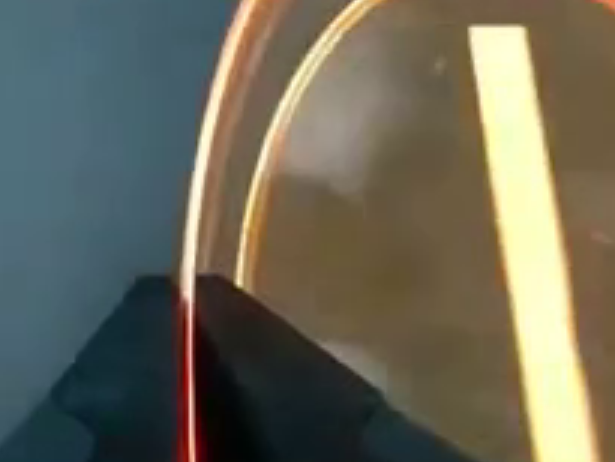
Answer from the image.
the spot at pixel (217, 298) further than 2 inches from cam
Yes.
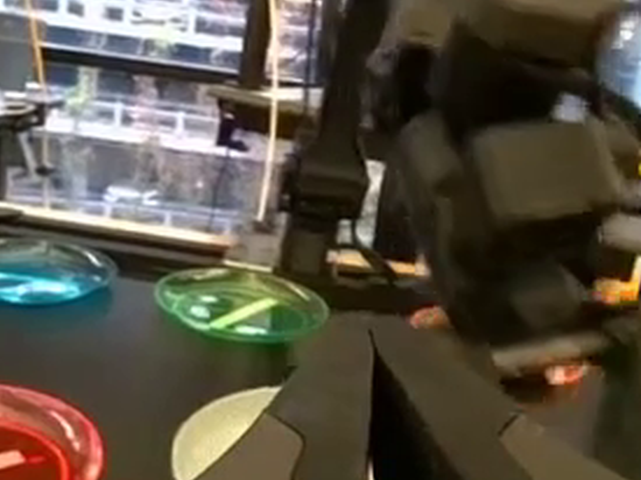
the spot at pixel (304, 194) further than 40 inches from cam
No.
